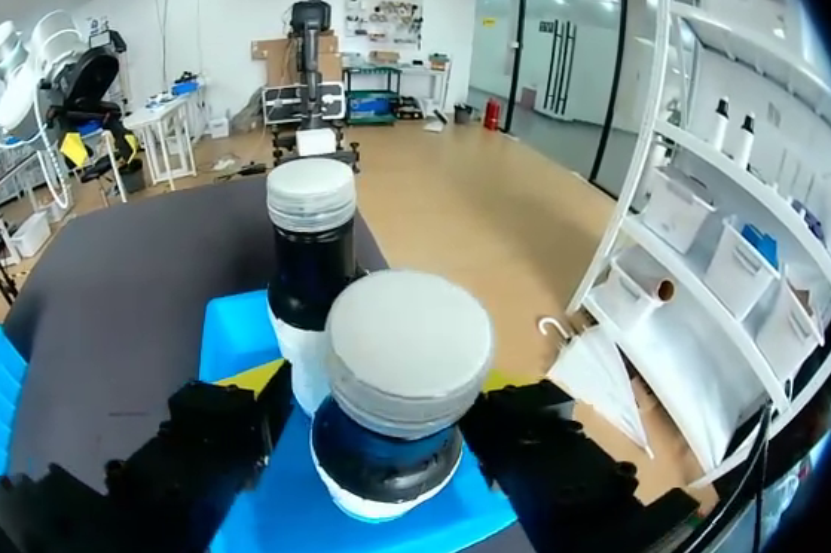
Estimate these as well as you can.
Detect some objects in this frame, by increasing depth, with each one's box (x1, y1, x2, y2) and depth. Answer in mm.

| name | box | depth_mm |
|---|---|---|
| white bottle with black cap | [266, 158, 361, 415] | 125 |
| white umbrella | [538, 317, 654, 458] | 997 |
| white plastic bin | [595, 260, 663, 333] | 1018 |
| white table | [123, 95, 196, 192] | 1568 |
| cardboard box | [251, 34, 342, 86] | 3020 |
| red fire extinguisher | [483, 98, 501, 131] | 3700 |

